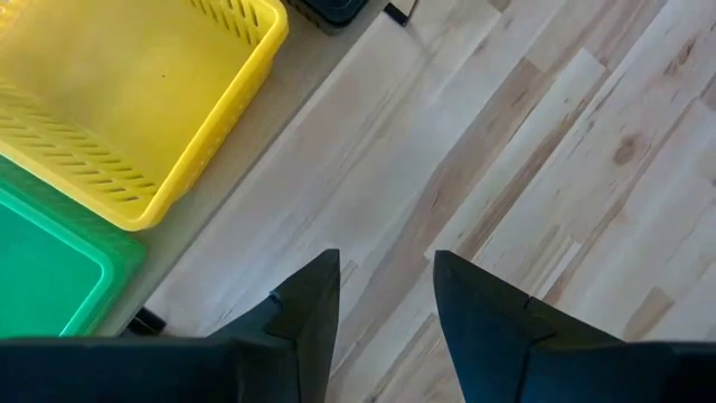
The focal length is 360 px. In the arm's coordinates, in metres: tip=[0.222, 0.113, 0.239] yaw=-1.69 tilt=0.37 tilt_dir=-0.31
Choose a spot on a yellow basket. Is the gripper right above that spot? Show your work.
Yellow basket: pixel (132, 74)
Going straight down, the gripper lands at: (352, 227)
Error right in the picture ≈ -0.137 m
Error up in the picture ≈ 0.097 m
Picture right, in the arm's axes = (cos(yaw), sin(yaw)) = (cos(-1.69), sin(-1.69)) = (-0.119, -0.993)
Picture up, in the arm's axes = (-sin(yaw), cos(yaw)) = (0.993, -0.119)
Move = error right × picture right + error up × picture up = -0.137 × (-0.119, -0.993) + 0.097 × (0.993, -0.119) = (0.113, 0.124) m
New position = tip + move = (0.222, 0.113) + (0.113, 0.124) = (0.335, 0.237) m
Distance to move = √(0.113² + 0.124²) = 0.168 m
Lined up (within 0.02 m)? 0.168 ≥ 0.02, so no
